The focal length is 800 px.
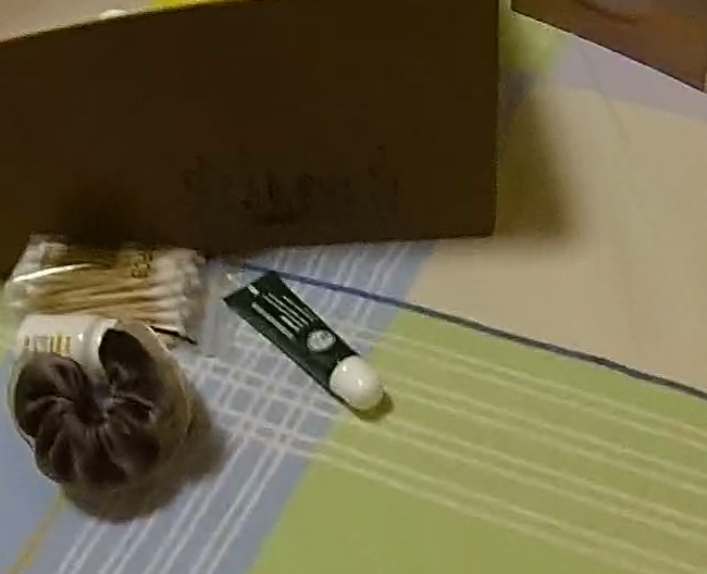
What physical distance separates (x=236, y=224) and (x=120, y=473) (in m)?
0.123

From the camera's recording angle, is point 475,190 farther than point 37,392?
Yes

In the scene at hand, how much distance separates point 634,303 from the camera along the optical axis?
0.309m

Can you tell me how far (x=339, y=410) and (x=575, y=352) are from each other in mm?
91

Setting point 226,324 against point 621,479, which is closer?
point 621,479

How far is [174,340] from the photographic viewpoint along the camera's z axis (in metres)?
0.315

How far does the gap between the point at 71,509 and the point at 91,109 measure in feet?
0.488

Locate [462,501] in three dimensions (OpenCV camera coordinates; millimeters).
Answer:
(36, 69, 257)

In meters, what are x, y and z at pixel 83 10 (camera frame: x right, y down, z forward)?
(-0.177, -0.195, 0.513)

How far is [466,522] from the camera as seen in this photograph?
252mm

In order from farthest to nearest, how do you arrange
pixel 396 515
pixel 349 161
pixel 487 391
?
1. pixel 349 161
2. pixel 487 391
3. pixel 396 515

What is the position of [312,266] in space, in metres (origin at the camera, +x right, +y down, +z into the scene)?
(-0.017, -0.008, 0.340)

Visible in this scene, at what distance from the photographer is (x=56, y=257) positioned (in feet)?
1.048

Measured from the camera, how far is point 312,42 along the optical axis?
274 mm

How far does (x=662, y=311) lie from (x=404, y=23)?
0.146 meters

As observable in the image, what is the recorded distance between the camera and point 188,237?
0.341 m

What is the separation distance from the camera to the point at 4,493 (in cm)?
27.5

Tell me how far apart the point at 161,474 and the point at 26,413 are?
5.3 cm

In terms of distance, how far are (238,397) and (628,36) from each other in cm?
29.7

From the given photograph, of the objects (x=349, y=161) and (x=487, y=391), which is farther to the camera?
(x=349, y=161)

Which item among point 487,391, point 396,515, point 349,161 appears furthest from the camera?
point 349,161

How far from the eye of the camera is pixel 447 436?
10.85 inches

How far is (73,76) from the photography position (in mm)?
281
